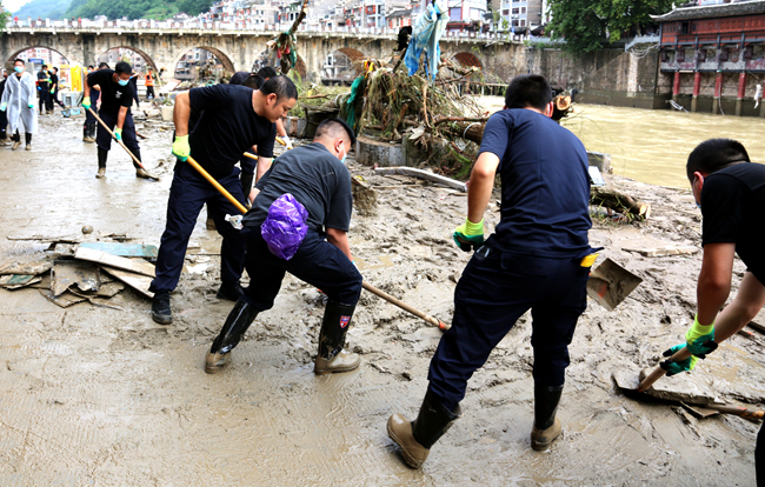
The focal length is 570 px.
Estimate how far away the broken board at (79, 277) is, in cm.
413.3
